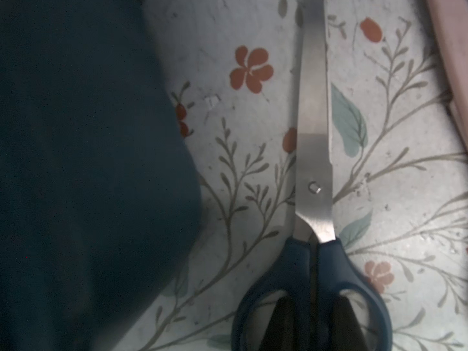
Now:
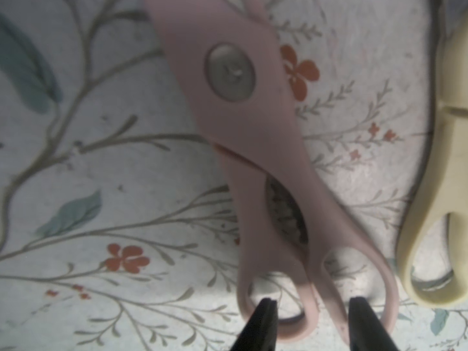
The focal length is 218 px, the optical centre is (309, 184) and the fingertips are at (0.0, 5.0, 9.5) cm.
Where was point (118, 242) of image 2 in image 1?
[374, 260]
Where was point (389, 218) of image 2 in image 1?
out of view
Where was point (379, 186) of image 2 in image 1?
out of view
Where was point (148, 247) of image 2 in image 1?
[395, 263]
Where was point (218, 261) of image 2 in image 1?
[450, 274]
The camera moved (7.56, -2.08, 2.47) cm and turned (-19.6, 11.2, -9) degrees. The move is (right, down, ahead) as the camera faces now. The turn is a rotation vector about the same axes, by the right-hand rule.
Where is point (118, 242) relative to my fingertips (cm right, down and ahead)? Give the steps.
Same point in image 1: (374, 260)
Lens distortion: small
Corrected for the turn = (374, 260) rotated by (19.6, -11.2, 9) degrees = (321, 187)
Disparity in x = 321 - 118 = 203 px
Pixels from centre = 321 - 309 = 12 px
Depth = (focal length × move right - pixels from centre × move ahead) / disparity = (218 × 7.56 - 12 × 2.47) / 203 = (1648.08 - 29.64) / 203 = 1618.44 / 203 = 8.0 cm
Right of the camera = (x - centre x) × depth / focal length = (118 - 309) × 8.0 / 218 = -7.0 cm
Down from the camera = (y - centre y) × depth / focal length = (242 - 184) × 8.0 / 218 = 2.1 cm
From the fingertips = (right, down, depth) - fingertips = (-7.0, 2.1, 8.0) - (0.0, 5.0, 9.5) = (-7.0, -2.9, -1.5) cm
Between the fingers? no
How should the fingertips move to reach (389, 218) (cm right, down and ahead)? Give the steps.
Same point in image 1: out of view, so can't triangulate
Depth by eye ≈ 9.3 cm
Right of the camera = (x - centre x) × depth / focal length = (389 - 309) × 9.3 / 218 = 3.4 cm
Down from the camera = (y - centre y) × depth / focal length = (218 - 184) × 9.3 / 218 = 1.5 cm
From the fingertips = (right, down, depth) - fingertips = (3.4, 1.5, 9.3) - (0.0, 5.0, 9.5) = (3.4, -3.5, -0.2) cm
Between the fingers? no
